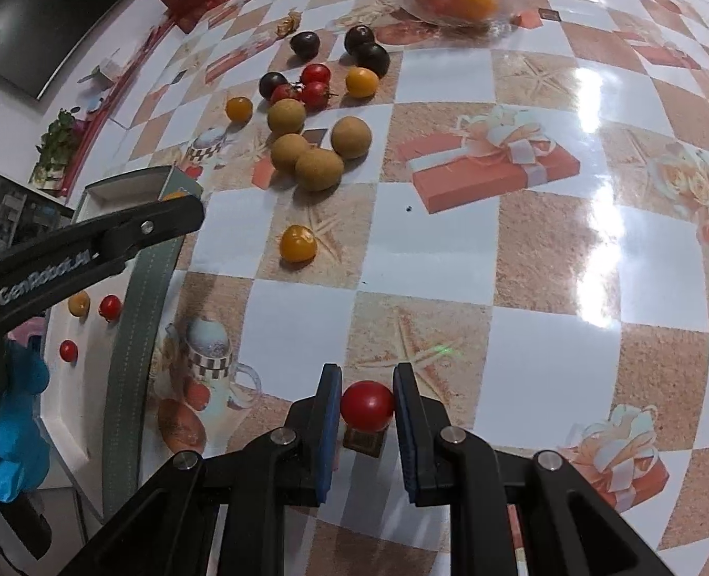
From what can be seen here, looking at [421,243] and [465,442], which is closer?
[465,442]

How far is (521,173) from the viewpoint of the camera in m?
0.148

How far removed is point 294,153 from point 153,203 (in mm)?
88

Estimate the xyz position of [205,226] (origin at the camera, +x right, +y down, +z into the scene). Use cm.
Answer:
(-11.0, -4.6, 21.7)

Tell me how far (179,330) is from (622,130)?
322 mm

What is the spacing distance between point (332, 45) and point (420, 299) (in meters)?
0.239

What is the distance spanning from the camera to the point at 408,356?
0.147 meters

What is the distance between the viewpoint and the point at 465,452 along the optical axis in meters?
0.066

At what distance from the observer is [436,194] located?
0.532ft

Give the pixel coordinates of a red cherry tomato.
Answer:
[367,405]

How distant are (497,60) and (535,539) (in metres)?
0.256

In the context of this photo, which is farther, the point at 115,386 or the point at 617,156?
the point at 115,386

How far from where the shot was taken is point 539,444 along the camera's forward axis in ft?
0.381

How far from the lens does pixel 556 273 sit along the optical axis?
0.132 metres

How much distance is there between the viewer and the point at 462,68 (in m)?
0.178

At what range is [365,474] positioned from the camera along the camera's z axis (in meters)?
0.140

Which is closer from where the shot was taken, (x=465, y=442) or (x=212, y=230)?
(x=465, y=442)

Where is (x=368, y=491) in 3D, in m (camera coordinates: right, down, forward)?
(0.006, 0.100, 0.137)
